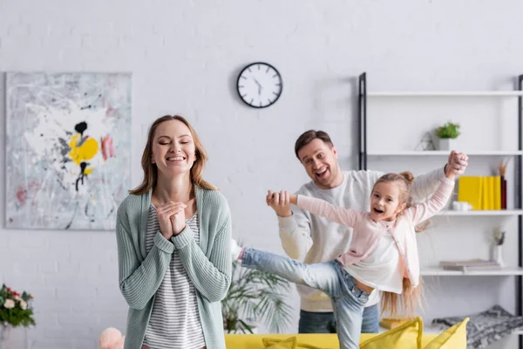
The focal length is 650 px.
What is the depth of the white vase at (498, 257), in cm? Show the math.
Edges: (498, 245), (501, 267)
Real size: about 13.8 cm
Size in the image = sqrt((501 - 498)^2 + (267 - 245)^2) = 22 px
Depth = focal length * real size / size in the image = 650 * 13.8 / 22 = 407.7 cm
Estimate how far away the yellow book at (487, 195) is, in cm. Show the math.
Edges: (485, 176), (487, 210)
Real size: about 20.3 cm
Size in the image = sqrt((487 - 485)^2 + (210 - 176)^2) = 34 px
Depth = focal length * real size / size in the image = 650 * 20.3 / 34 = 388.1 cm
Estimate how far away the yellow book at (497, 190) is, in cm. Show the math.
Edges: (497, 175), (497, 210)
Real size: about 20.6 cm
Size in the image = 210 - 175 = 35 px
Depth = focal length * real size / size in the image = 650 * 20.6 / 35 = 382.6 cm
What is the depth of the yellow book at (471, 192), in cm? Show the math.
Edges: (474, 175), (474, 209)
Real size: about 20.3 cm
Size in the image = 209 - 175 = 34 px
Depth = focal length * real size / size in the image = 650 * 20.3 / 34 = 388.1 cm
